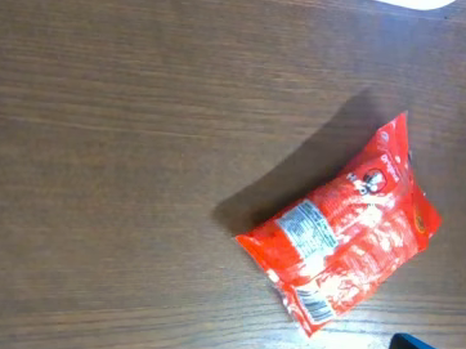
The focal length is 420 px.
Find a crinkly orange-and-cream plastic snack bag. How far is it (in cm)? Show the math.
Location: (334, 244)
Opposite edges: (276, 286), (415, 181)
Size in the image = √((415 - 276)² + (286 - 181)²) = 174 px
True size ≈ 13.7 cm
Distance = focal length · true size / size in the image = 420 · 13.7 / 174 = 33.1 cm
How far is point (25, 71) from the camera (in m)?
0.296
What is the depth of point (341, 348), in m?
0.369
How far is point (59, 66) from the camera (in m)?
0.299
